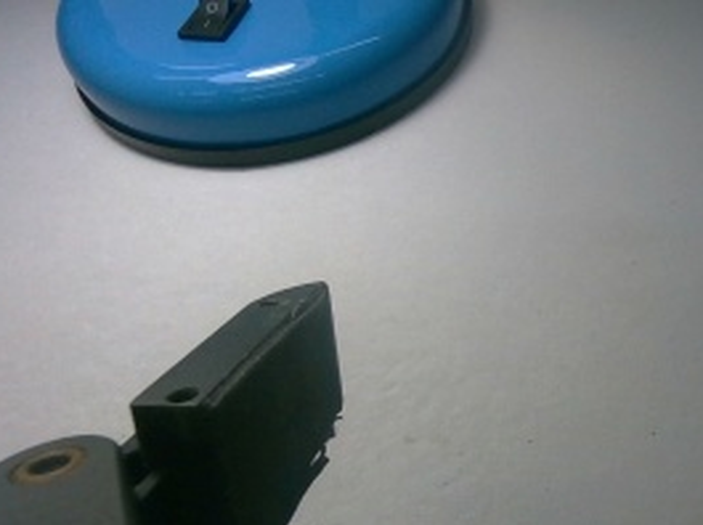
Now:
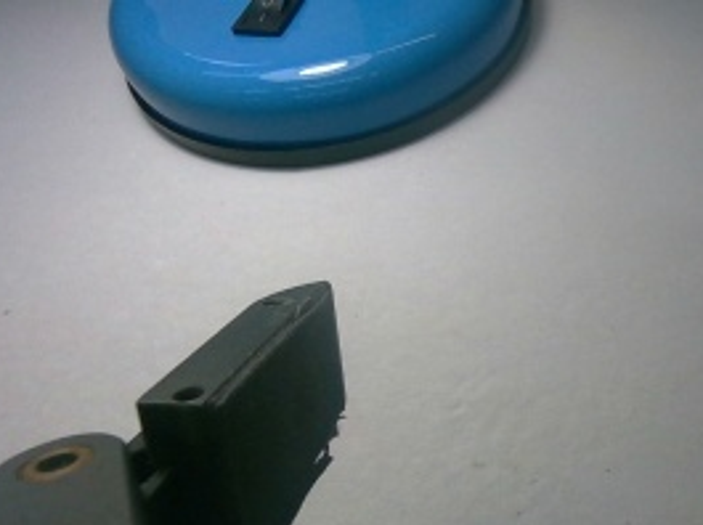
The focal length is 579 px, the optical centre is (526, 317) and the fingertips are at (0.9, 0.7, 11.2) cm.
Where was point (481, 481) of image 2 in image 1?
[412, 454]
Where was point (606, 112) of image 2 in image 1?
[539, 112]
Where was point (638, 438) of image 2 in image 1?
[559, 412]
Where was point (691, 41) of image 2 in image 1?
[621, 44]
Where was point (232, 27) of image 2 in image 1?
[177, 33]
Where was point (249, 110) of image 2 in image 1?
[197, 112]
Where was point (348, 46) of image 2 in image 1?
[294, 49]
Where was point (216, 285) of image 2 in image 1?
[163, 278]
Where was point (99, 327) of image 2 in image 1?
[46, 321]
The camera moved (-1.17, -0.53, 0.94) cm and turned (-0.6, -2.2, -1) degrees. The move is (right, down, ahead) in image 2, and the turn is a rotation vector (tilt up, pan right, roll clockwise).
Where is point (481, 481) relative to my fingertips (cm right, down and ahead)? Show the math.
Same point in image 1: (412, 454)
Lens distortion: small
Corrected for the turn = (412, 454) rotated by (0.6, 2.2, 1) degrees = (433, 445)
Shift in x = 433 - 481 = -48 px
Pixels from centre = 433 - 526 = -93 px
Depth = (focal length * move right - pixels from centre * move ahead) / shift = (579 * (-1.17) - (-93) * 0.94) / (-48) = (-677.43 - (-87.42)) / (-48) = -590.01 / (-48) = 12.3 cm
Right of the camera = (x - centre x) * depth / focal length = (481 - 526) * 12.3 / 579 = -1.0 cm
Down from the camera = (y - centre y) * depth / focal length = (481 - 317) * 12.3 / 579 = 3.5 cm
From the fingertips = (right, down, depth) - fingertips = (-1.0, 3.5, 12.3) - (0.9, 0.7, 11.2) = (-1.9, 2.8, 1.1) cm
Would closing now pinch that exact spot? no
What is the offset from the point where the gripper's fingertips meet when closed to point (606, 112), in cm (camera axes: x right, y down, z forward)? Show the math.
Same point in image 1: (539, 112)
Lens distortion: small
Corrected for the turn = (539, 112) rotated by (0.6, 2.2, 1) degrees = (565, 105)
Shift in x = 565 - 606 = -41 px
Pixels from centre = 565 - 526 = 39 px
Depth = (focal length * move right - pixels from centre * move ahead) / shift = (579 * (-1.17) - 39 * 0.94) / (-41) = (-677.43 - 36.66) / (-41) = -714.09 / (-41) = 17.4 cm
Right of the camera = (x - centre x) * depth / focal length = (606 - 526) * 17.4 / 579 = 2.4 cm
Down from the camera = (y - centre y) * depth / focal length = (112 - 317) * 17.4 / 579 = -6.2 cm
From the fingertips = (right, down, depth) - fingertips = (2.4, -6.2, 17.4) - (0.9, 0.7, 11.2) = (1.5, -6.9, 6.2) cm
Would closing now pinch that exact spot? no
